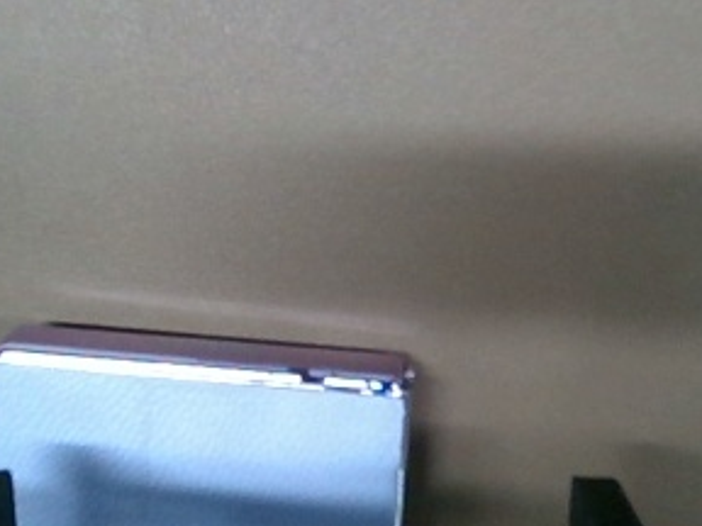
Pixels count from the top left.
Operator: How far from the camera would you say pixel <115, 62> is? A rough figure will do.
Robot: around 7in
Operator: Please tell me the depth of pixel <57, 232> as seen from the camera. A rough figure will do.
Robot: around 7in
Operator: Does the gap between the lens and pixel <337, 213> exceed 20in? (yes/no)
Robot: no
Operator: What depth does the camera see pixel <498, 118> at? A rough figure will do.
Robot: around 6in
Operator: what is distance of pixel <196, 398> to the camera
A rough figure will do.
Robot: around 6in
Operator: Can you estimate how far pixel <13, 237> is from pixel <196, 398>? A rough figure will do.
Robot: around 2in
Operator: In this picture, how far from the camera is pixel <169, 332>? A rough figure will do.
Robot: around 7in
Operator: Estimate the camera's range to pixel <13, 237>. A rough figure will do.
Robot: around 7in
